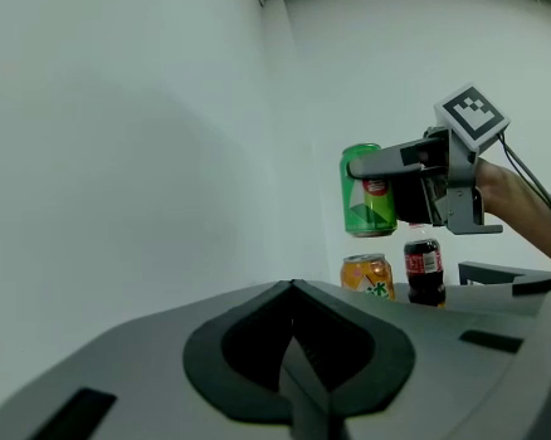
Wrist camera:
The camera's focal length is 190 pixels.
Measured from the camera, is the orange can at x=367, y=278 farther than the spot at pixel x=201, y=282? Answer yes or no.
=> No
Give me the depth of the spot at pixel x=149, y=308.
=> 20.0 cm
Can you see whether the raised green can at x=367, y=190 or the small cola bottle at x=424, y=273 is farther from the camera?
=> The small cola bottle
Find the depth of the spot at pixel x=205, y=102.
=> 32.2 cm
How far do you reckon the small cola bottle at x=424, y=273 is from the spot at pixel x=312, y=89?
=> 77.3 cm
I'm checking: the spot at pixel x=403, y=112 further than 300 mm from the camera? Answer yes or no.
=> Yes
